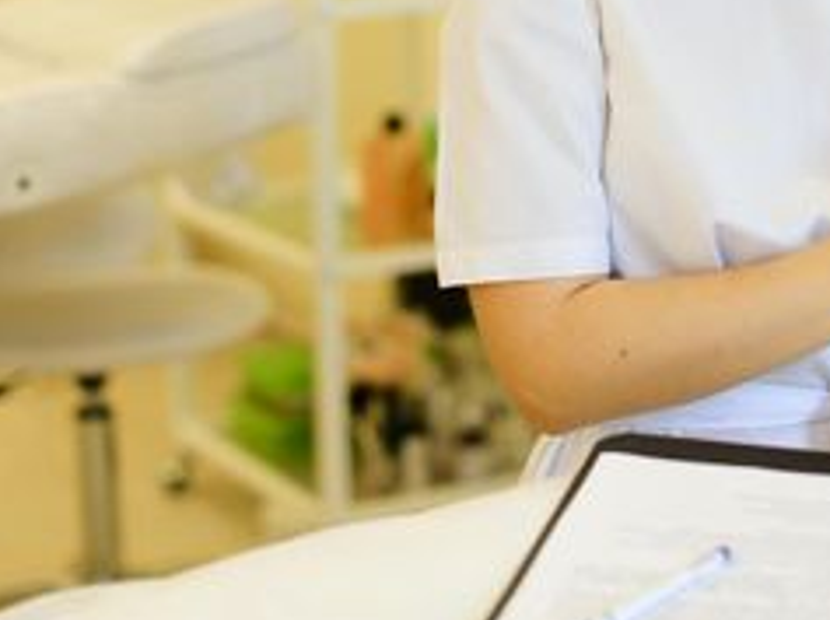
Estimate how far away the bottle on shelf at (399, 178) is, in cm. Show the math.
Opposite edges: (395, 111), (395, 245)
Physical size ≈ 15.0 cm
Size in pixels = 245 − 111 = 134 px
Focal length ≈ 2800 px
Depth = focal length × physical size / size in pixels = 2800 × 15.0 / 134 = 313.4 cm
